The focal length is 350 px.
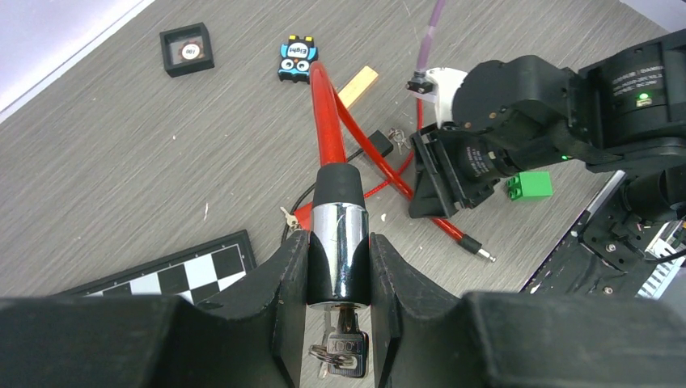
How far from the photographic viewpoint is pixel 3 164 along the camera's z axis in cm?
50.0

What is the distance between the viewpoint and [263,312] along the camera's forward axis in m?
0.064

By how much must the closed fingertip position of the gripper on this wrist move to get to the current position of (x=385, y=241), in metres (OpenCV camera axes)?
(0.018, -0.002, -0.023)

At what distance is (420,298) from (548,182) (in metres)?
0.443

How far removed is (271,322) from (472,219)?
44.0 centimetres

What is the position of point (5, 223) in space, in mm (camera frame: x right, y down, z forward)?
(-466, 39, 478)

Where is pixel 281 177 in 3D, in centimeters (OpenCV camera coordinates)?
(-8.6, -2.4, 48.6)

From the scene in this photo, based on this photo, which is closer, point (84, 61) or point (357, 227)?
point (357, 227)

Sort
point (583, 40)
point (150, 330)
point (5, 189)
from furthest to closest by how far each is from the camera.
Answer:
1. point (583, 40)
2. point (5, 189)
3. point (150, 330)

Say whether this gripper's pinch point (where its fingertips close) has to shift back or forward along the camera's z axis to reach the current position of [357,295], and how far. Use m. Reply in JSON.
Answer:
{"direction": "back", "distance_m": 0.024}

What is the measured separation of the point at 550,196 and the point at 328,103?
37.3cm

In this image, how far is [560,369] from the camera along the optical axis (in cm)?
3.0

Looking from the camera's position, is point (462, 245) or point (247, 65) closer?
point (462, 245)

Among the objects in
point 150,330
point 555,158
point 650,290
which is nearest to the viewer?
point 150,330

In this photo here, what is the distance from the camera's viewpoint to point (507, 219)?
46.5cm

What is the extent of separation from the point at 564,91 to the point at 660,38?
0.205 ft

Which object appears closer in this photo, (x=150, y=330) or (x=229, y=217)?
(x=150, y=330)

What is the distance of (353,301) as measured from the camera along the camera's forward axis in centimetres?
12.3

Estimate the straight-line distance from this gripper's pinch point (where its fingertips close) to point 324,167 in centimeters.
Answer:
3.1

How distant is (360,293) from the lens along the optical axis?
0.126m

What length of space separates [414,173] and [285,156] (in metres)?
0.181

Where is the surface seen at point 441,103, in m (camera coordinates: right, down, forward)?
(0.100, -0.093, 0.356)

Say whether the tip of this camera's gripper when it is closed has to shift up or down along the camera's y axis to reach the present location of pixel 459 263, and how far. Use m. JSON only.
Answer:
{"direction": "down", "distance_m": 0.071}

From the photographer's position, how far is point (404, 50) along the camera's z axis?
0.532 meters

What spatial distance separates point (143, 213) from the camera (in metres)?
0.477

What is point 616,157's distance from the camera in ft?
0.805

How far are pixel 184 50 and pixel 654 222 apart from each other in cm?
69.3
